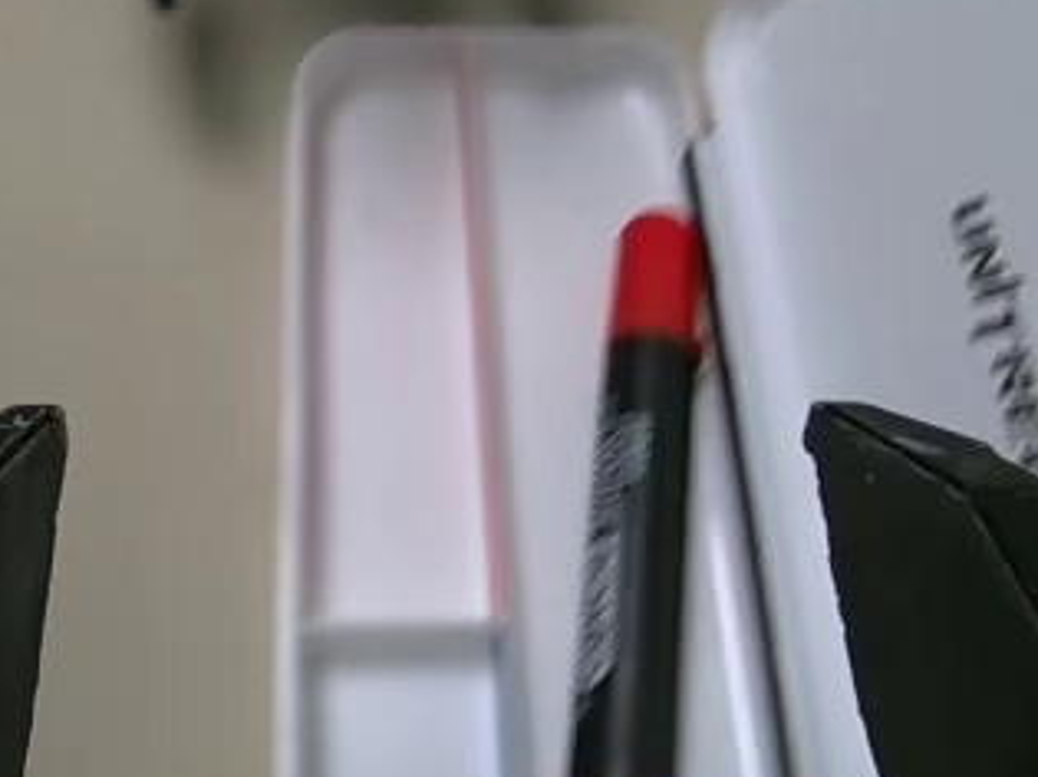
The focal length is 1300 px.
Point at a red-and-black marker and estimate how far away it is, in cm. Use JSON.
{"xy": [624, 765], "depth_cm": 21.1}
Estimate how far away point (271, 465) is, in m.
0.257
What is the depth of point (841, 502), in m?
0.113
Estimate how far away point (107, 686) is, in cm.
23.8
